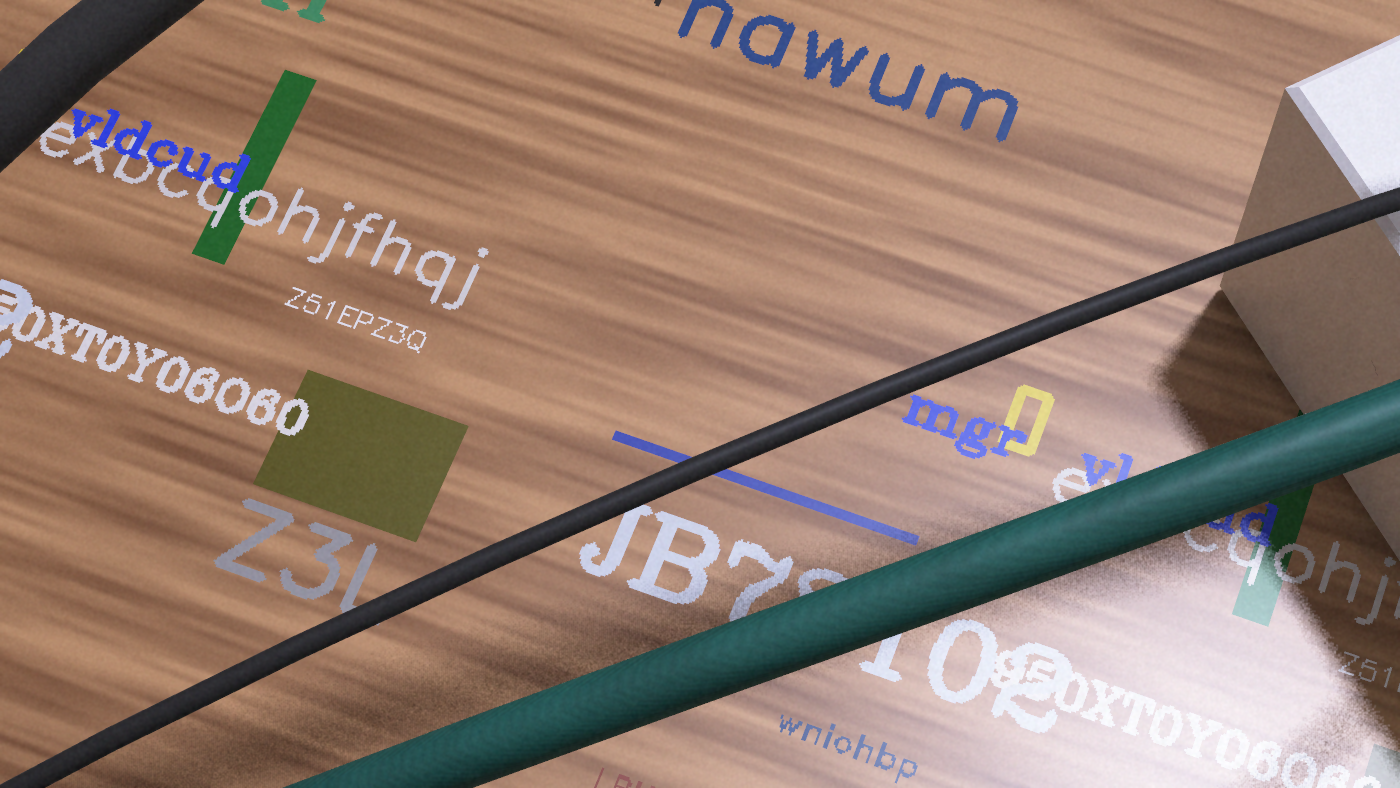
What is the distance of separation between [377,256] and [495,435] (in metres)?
0.057

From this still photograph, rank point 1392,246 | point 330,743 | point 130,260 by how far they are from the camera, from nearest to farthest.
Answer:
point 1392,246 < point 330,743 < point 130,260

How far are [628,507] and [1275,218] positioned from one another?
0.277 metres

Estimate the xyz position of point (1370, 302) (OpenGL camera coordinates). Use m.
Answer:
(0.147, 0.020, -0.685)

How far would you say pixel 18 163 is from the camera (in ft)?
2.560

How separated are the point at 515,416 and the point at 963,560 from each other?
297 millimetres

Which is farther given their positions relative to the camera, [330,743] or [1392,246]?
[330,743]

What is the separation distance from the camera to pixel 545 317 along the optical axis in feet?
2.500

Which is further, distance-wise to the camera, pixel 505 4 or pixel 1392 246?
pixel 505 4

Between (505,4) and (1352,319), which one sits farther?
(505,4)

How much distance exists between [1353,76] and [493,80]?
0.225 meters

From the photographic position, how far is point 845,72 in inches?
31.15

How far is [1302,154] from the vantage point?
0.684 m

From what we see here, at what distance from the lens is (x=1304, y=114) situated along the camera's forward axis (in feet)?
2.214

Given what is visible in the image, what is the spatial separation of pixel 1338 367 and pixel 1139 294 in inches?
9.04

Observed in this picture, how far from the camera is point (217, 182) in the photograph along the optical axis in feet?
2.552

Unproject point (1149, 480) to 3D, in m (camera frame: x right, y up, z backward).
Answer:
(0.067, -0.013, -0.467)

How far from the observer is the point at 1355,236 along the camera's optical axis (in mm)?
677

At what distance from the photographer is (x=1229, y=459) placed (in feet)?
1.532

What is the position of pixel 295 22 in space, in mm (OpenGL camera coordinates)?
(-103, 95, -798)

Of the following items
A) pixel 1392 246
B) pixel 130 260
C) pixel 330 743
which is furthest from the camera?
pixel 130 260

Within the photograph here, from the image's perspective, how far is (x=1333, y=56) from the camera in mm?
793

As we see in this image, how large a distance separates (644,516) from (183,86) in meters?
0.166
